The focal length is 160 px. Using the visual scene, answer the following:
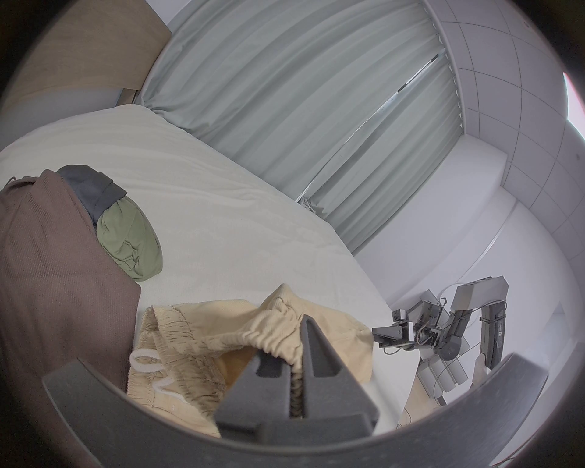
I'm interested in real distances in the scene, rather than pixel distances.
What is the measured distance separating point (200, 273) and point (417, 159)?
2.221 meters

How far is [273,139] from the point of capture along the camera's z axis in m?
1.005

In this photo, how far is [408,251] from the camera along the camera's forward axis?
184.0cm

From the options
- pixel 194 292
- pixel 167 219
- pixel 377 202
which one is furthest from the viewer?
pixel 377 202

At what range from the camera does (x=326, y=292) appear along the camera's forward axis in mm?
537

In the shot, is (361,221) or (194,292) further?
(361,221)

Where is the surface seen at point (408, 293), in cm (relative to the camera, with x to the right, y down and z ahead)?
(162.4, 83.2, 183.0)

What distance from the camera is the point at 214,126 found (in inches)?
32.49

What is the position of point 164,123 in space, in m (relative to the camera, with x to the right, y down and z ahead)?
(-0.709, -0.614, 0.607)

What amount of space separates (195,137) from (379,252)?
7.818 ft

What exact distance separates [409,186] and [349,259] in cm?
142.5

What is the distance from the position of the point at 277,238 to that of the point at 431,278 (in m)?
2.336

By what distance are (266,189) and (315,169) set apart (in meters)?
0.522

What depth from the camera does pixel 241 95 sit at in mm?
747

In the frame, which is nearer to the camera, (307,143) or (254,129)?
(254,129)

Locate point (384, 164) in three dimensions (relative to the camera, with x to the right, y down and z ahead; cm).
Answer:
(95.0, -71.9, 141.0)

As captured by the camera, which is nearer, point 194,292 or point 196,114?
point 194,292

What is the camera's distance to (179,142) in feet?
1.921

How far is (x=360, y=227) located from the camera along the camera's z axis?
6.139 ft

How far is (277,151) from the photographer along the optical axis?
107.4 cm

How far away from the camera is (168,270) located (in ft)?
0.710

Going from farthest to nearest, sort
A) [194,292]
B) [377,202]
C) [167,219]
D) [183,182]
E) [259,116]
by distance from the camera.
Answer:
[377,202] → [259,116] → [183,182] → [167,219] → [194,292]

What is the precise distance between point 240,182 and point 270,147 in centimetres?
45.8
